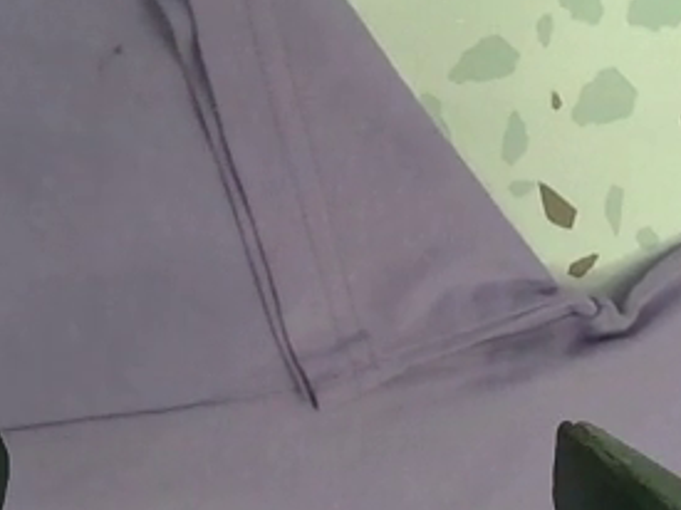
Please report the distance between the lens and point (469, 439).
29.3 cm
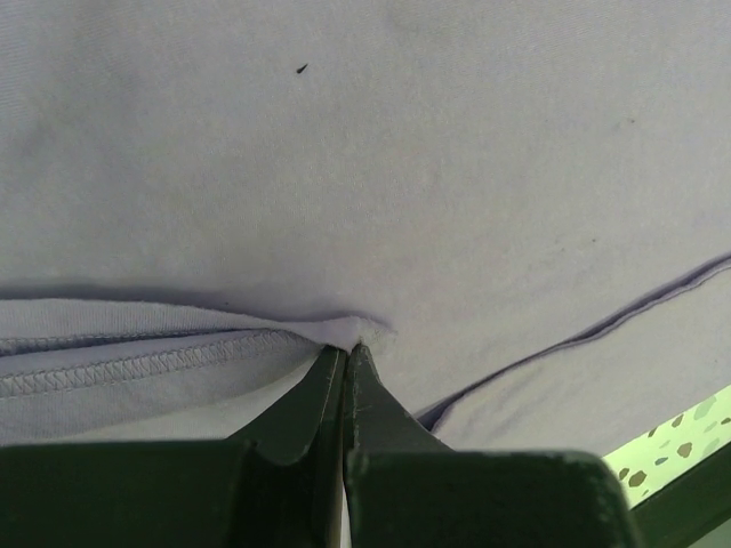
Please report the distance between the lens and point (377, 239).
15.1 cm
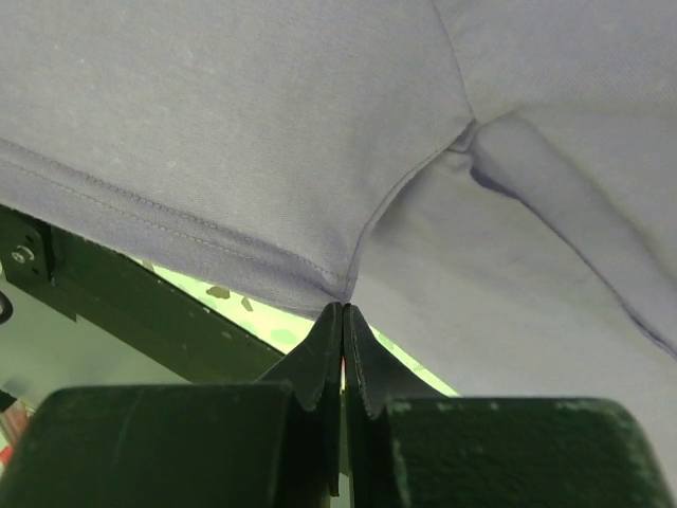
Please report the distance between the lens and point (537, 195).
14.7 cm
